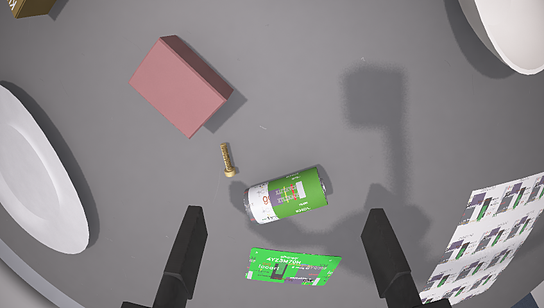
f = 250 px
Depth of the card at x=290, y=267 from the viewer? In cm, please.
21.9 cm
Does the block at x=179, y=85 appear closer to the camera than the bolt at x=229, y=168 in this picture?
yes
How far does the point at x=453, y=40 lie from the point of view of this shot? In cm, please.
11.6 cm
